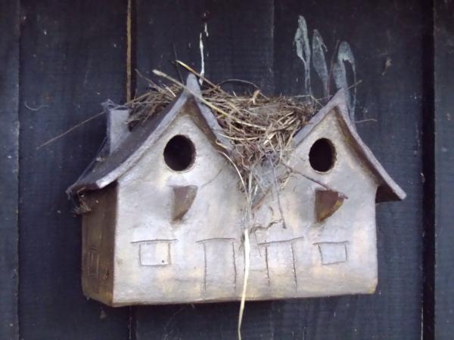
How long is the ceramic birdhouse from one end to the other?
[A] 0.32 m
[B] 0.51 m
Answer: [A]
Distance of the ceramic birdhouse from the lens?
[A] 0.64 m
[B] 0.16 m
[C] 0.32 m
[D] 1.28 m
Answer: [D]
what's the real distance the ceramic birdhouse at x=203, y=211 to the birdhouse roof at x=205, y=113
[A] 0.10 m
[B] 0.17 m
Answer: [A]
